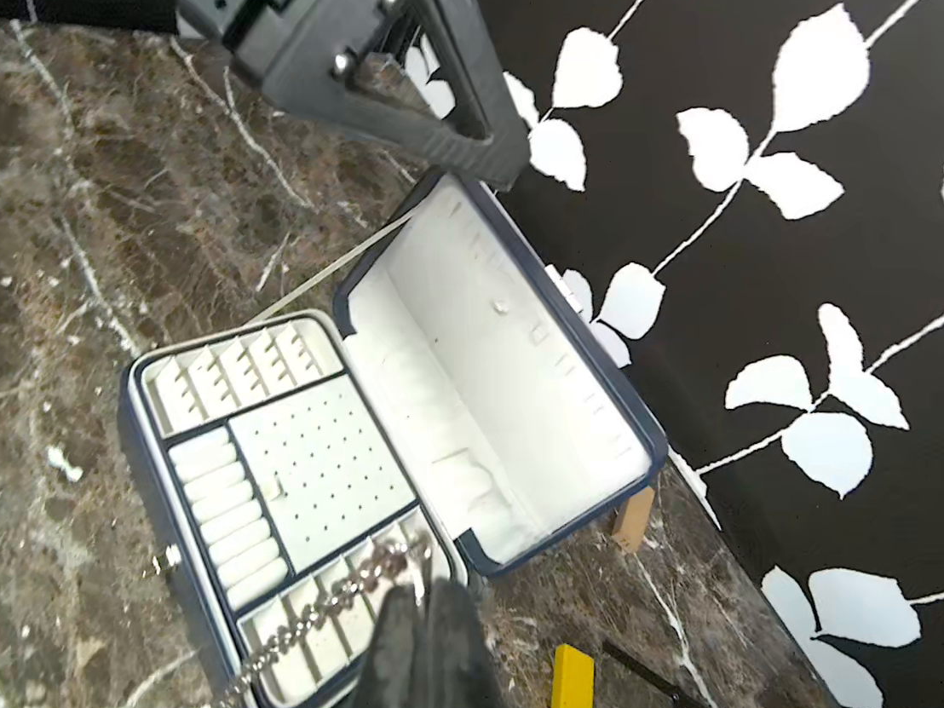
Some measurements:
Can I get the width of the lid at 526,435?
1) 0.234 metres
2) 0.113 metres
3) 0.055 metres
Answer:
1) 0.234 metres
